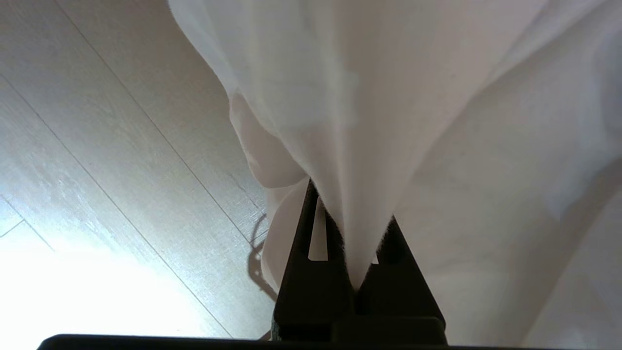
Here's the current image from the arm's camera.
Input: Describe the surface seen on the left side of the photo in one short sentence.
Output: It is a light grey, wood-look plank surface with a bright glare on it.
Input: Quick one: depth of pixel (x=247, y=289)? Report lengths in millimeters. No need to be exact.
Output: 831
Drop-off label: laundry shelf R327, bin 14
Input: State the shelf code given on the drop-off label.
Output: R327
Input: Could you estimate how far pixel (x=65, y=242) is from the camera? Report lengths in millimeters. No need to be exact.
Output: 798
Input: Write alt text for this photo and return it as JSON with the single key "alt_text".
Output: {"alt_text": "Black gripper jaws pinching a bunched piece of pale, thin fabric above a surface of light grey planks."}
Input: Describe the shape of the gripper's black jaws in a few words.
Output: Tapered, narrowing towards the tips
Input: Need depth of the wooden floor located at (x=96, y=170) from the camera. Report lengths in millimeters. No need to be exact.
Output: 761
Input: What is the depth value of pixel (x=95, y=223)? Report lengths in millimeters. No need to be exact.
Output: 787
